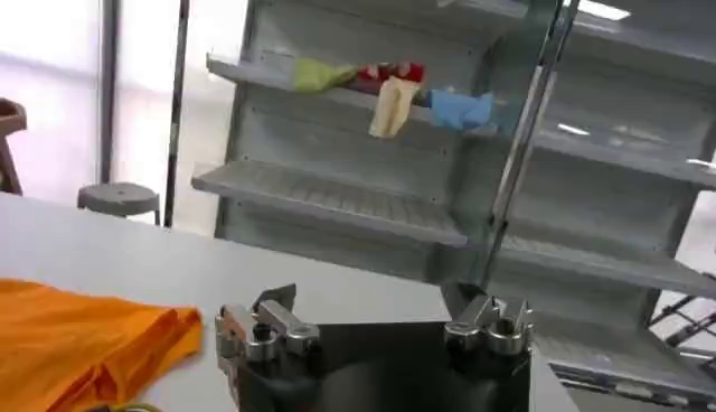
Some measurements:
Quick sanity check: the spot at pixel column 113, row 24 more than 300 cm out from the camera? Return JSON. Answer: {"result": false}
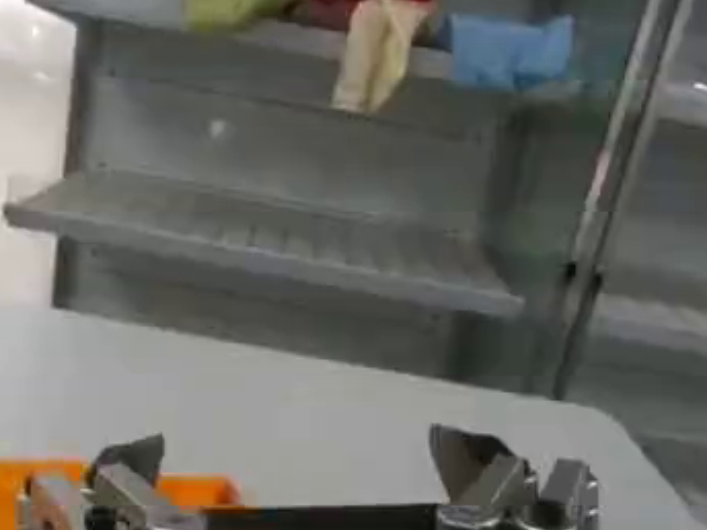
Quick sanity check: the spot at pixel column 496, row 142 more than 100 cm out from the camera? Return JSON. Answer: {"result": true}
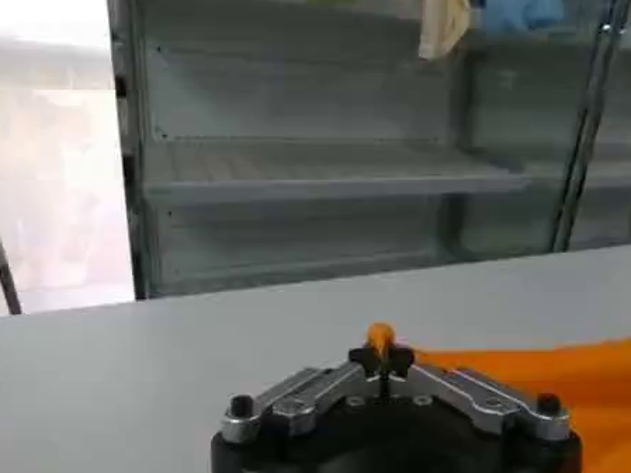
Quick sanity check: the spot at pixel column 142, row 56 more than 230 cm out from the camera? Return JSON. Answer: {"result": false}
